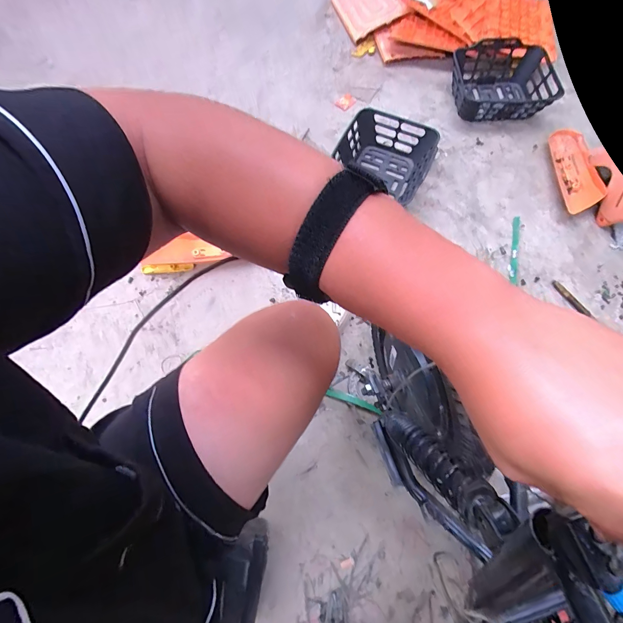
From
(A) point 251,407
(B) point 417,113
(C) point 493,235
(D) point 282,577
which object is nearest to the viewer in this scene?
(A) point 251,407

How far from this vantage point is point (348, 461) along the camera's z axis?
2.572 feet

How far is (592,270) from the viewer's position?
3.169ft

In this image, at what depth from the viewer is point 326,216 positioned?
17.0 cm

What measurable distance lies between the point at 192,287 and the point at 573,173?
4.226 feet

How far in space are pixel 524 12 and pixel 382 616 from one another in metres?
2.077

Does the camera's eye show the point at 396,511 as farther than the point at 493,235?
No

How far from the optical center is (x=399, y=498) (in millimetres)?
749

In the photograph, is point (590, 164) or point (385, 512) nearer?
point (385, 512)

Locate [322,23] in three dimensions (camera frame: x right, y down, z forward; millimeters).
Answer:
(48, -1262, 1372)

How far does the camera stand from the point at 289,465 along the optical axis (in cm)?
79.2

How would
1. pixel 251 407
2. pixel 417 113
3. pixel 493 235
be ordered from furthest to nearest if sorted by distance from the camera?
pixel 417 113 > pixel 493 235 > pixel 251 407

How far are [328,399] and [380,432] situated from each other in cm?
26.6

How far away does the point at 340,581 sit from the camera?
2.343ft

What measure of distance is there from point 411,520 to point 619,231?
3.377ft

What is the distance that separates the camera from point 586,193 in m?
1.016

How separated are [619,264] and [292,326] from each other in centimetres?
114.8

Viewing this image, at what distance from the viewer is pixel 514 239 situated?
3.294ft

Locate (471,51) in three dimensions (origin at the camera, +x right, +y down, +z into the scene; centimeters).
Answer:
(59.7, -97.0, 117.4)

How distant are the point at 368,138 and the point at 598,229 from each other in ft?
2.571

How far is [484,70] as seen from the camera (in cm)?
121.2

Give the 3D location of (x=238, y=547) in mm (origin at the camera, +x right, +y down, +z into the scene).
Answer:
(-130, 417, 592)

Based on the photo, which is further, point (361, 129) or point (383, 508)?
point (361, 129)
